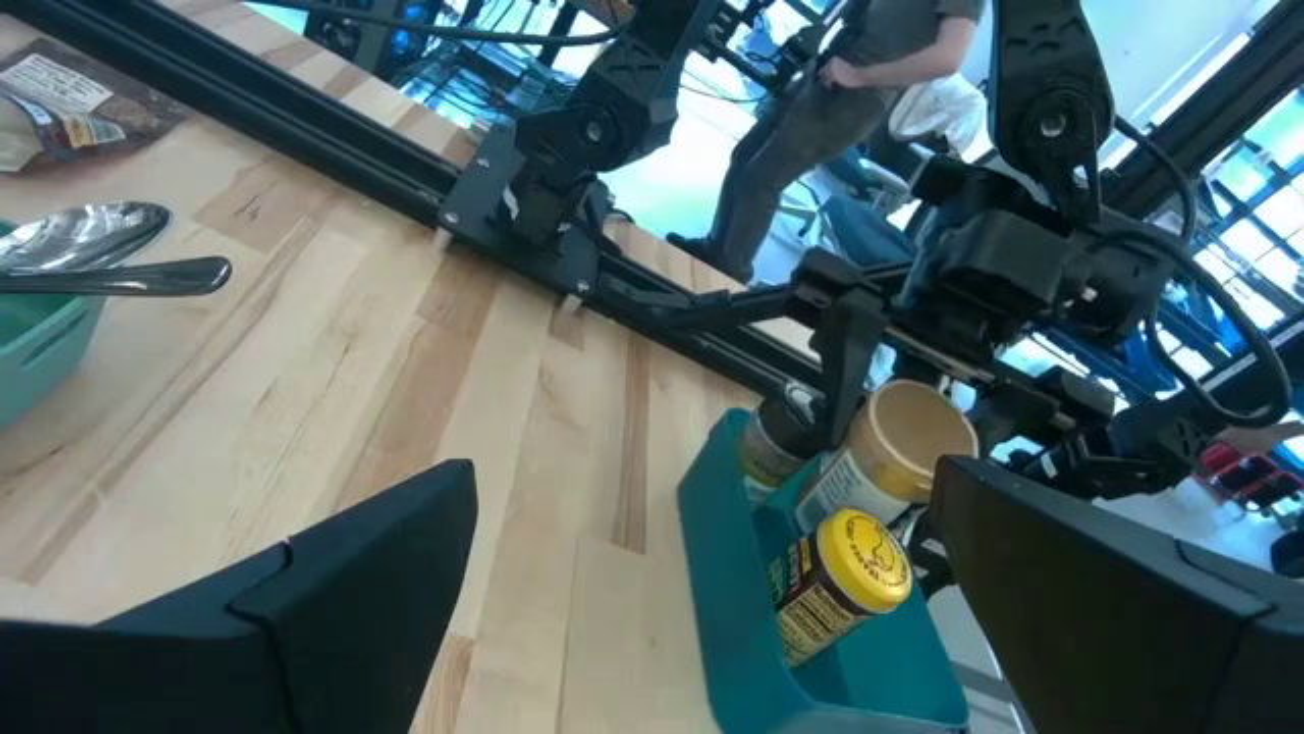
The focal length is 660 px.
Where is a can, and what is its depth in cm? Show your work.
Location: (840, 578)
Edges: (776, 613), (898, 542)
Size in pixels = √((898 − 776)² + (613 − 542)²) = 141 px
Physical size ≈ 6.9 cm
Depth = focal length × physical size ÷ size in pixels = 660 × 6.9 ÷ 141 = 32.3 cm
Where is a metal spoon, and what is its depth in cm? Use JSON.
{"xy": [92, 235], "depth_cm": 24.5}
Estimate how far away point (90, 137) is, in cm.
35.1
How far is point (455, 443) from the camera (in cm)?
36.7
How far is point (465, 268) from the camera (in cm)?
48.2
